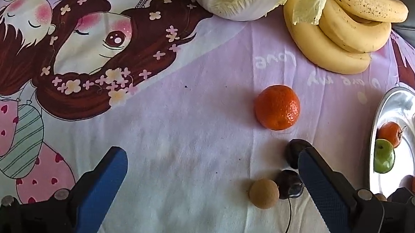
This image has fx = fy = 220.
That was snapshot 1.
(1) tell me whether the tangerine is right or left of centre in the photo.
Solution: right
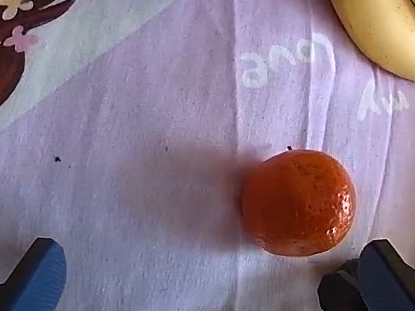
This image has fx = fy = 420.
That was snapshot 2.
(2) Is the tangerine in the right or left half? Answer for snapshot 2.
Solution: right
